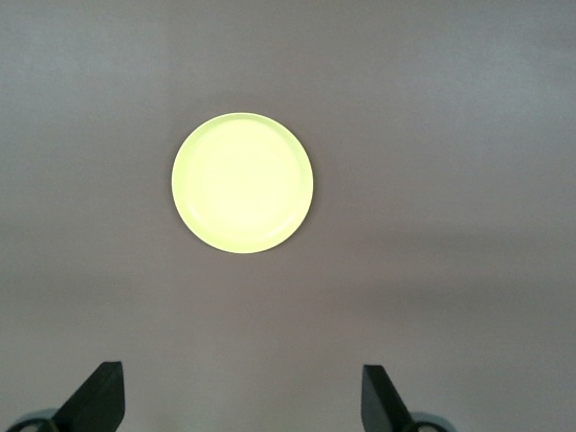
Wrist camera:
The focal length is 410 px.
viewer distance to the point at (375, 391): 5 inches.
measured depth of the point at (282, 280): 23 inches.
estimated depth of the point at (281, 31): 20 inches.
